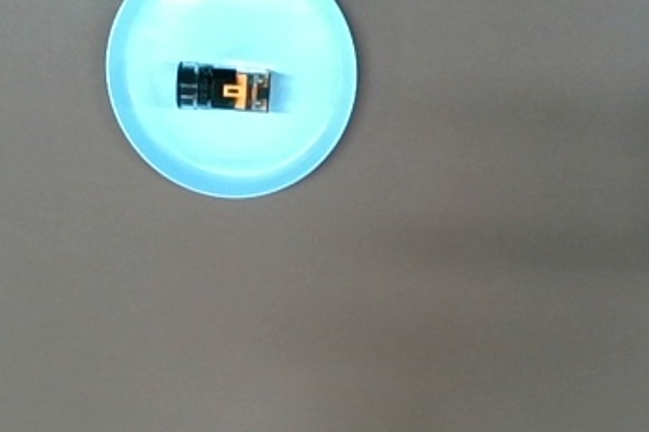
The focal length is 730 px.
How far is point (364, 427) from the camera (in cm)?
62.7
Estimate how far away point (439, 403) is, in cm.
61.8
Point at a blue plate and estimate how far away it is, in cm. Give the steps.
Pixel: (237, 8)
Opposite edges: (107, 70), (355, 70)
Apparent size = 355 − 107 = 248 px
Actual size ≈ 18.4 cm
Depth = focal length × actual size ÷ apparent size = 730 × 18.4 ÷ 248 = 54.2 cm
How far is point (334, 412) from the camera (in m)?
0.625
